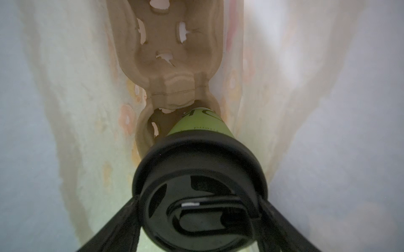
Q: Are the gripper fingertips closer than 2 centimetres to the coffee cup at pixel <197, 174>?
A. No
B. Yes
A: A. No
